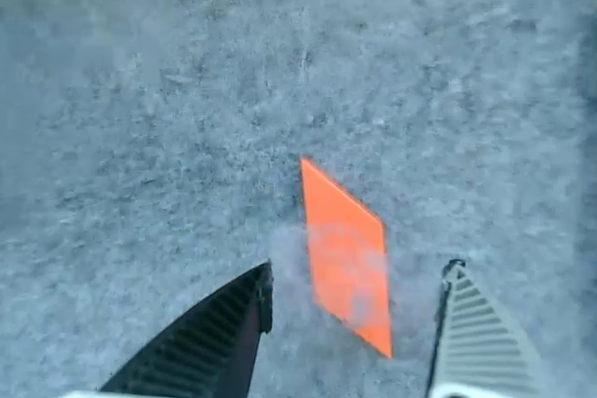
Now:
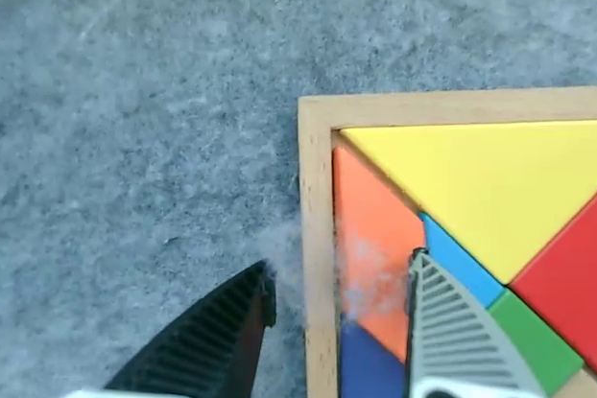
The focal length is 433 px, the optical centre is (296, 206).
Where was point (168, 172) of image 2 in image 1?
[469, 80]
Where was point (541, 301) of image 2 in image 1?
out of view
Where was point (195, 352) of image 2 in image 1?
on the gripper
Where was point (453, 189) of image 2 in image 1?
out of view
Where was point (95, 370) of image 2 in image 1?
[394, 275]
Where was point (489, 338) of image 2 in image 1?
on the gripper
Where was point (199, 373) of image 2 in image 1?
on the gripper
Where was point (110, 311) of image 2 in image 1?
[409, 220]
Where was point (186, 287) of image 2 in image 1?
[484, 194]
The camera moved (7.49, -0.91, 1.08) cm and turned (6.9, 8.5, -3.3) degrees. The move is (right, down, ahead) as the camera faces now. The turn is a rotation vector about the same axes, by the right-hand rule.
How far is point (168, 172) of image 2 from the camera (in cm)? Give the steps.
Match in image 1: (469, 80)
Lens distortion: small
With the camera's turn undone = (469, 80) rotated by (-6.9, -8.5, 3.3) degrees = (400, 147)
Parallax in x = 400 - 168 = 232 px
Pixels from centre = 400 - 296 = 104 px
Depth = (focal length × move right - pixels from centre × move ahead) / parallax = (433 × 7.49 - 104 × 1.08) / 232 = (3243.17 - 112.32) / 232 = 3130.85 / 232 = 13.5 cm
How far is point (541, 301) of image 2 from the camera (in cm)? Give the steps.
Match in image 1: out of view, so can't triangulate
Depth ≈ 13.1 cm
